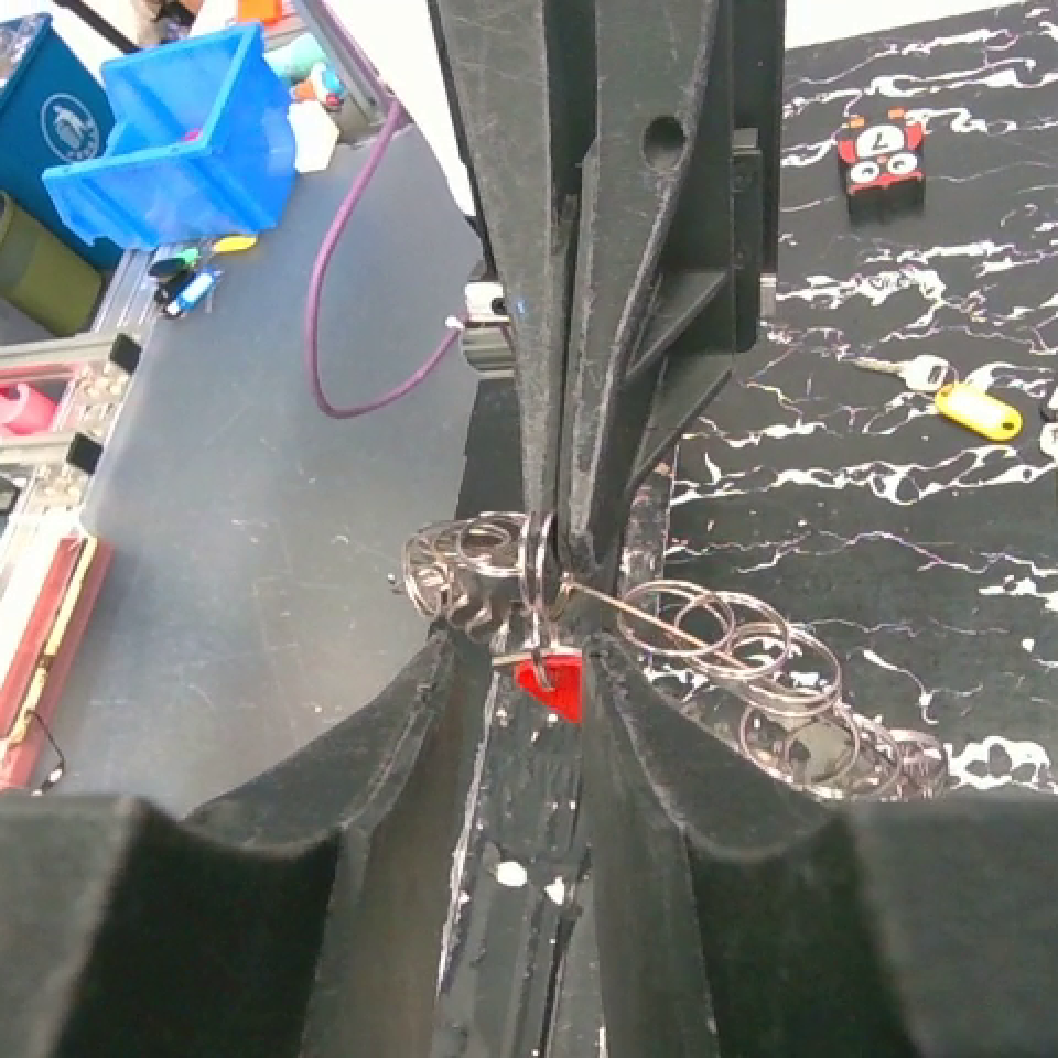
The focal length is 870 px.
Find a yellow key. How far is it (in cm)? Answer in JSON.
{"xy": [962, 402], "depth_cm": 49.8}
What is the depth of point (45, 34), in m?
1.973
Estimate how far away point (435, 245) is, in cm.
73.7
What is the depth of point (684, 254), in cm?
17.8
